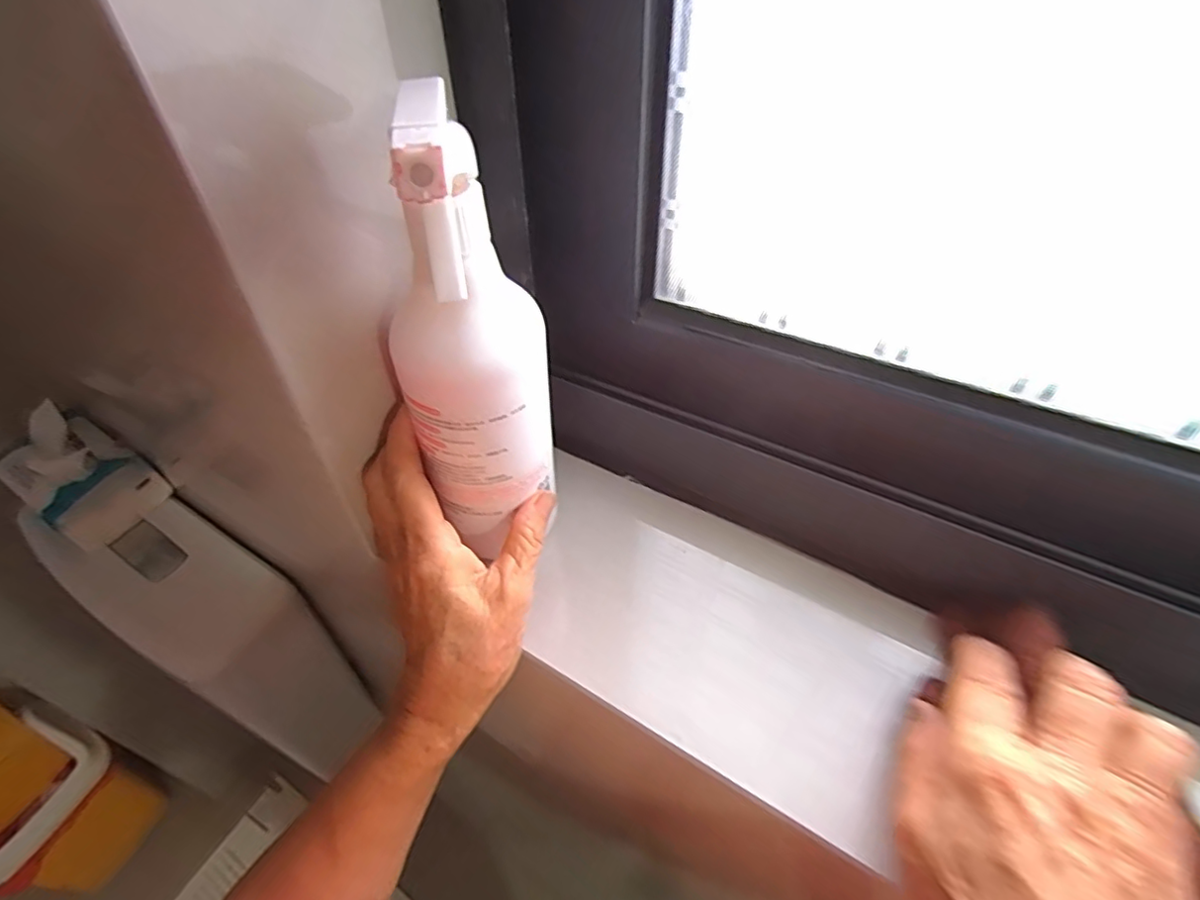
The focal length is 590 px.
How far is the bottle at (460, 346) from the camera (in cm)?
24.9
